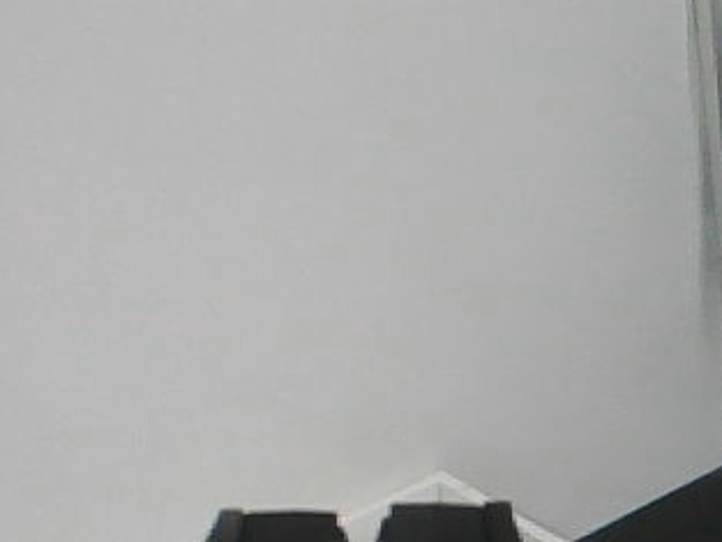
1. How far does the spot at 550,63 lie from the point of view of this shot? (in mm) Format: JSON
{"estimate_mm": 862}
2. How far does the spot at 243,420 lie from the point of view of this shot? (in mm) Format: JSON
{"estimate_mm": 773}
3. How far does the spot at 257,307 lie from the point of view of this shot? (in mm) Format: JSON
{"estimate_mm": 767}
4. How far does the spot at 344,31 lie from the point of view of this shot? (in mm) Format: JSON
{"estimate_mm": 770}
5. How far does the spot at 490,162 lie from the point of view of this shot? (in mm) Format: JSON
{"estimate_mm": 846}
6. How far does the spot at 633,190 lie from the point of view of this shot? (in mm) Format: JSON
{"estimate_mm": 923}
